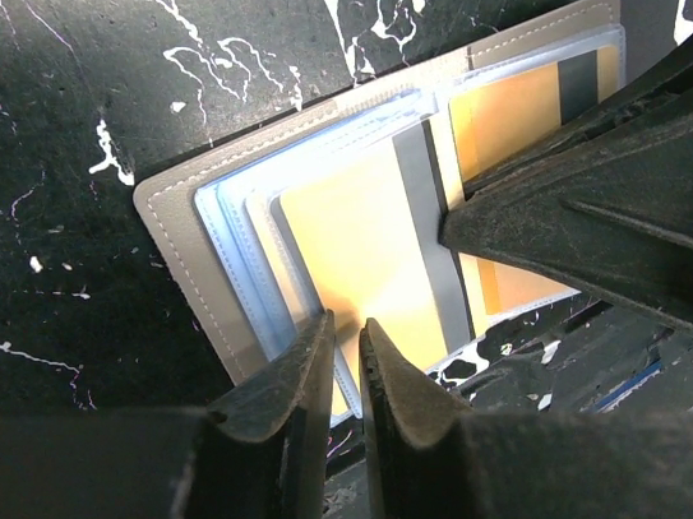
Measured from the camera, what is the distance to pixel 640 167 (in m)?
0.124

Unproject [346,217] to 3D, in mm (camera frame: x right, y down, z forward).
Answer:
(0, -12, 145)

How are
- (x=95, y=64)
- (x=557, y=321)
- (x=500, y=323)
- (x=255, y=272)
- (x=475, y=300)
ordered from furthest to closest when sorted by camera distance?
(x=557, y=321)
(x=500, y=323)
(x=475, y=300)
(x=255, y=272)
(x=95, y=64)

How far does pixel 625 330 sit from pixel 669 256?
0.144 meters

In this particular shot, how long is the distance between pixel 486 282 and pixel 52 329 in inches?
5.27

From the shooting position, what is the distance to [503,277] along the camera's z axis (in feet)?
0.584

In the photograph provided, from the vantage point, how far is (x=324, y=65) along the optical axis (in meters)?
0.133

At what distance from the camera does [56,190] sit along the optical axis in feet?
0.377

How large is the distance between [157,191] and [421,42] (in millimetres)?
85

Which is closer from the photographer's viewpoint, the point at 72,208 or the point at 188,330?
the point at 72,208

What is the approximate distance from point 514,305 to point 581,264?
0.047m

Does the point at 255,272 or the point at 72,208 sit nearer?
the point at 72,208

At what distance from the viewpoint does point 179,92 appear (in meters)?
0.119

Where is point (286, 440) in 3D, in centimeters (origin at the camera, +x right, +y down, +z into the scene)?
(-0.7, 2.3, 6.2)

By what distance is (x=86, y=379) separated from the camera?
0.134 m

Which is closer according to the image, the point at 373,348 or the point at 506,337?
the point at 373,348

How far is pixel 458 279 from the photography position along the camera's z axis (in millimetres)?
170

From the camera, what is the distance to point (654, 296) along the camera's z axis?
0.137 metres

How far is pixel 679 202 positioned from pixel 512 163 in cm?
4.6

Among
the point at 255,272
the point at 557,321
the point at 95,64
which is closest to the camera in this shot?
the point at 95,64

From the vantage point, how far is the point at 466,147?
0.154 meters

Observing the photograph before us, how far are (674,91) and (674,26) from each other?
8.6cm

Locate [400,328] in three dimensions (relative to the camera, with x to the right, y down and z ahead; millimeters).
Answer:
(18, 23, 166)
